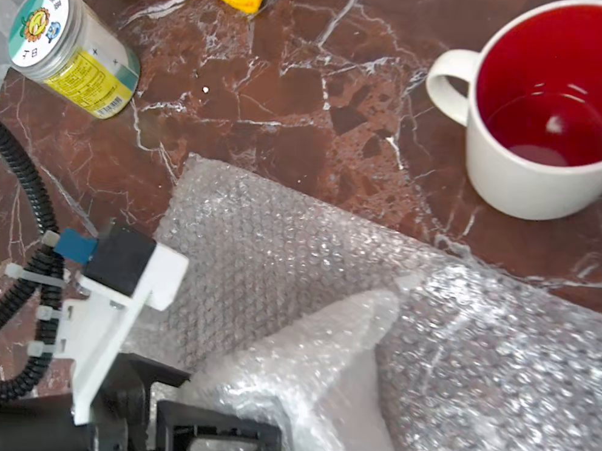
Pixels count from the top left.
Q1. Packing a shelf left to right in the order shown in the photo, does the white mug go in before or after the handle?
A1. after

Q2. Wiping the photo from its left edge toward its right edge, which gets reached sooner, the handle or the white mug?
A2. the handle

